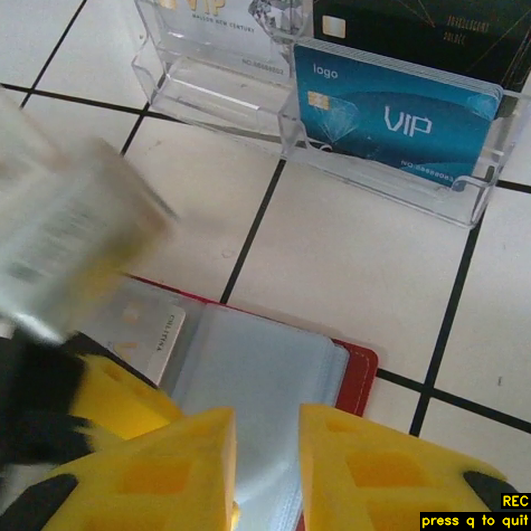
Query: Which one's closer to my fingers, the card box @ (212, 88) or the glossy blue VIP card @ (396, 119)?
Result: The glossy blue VIP card is nearest.
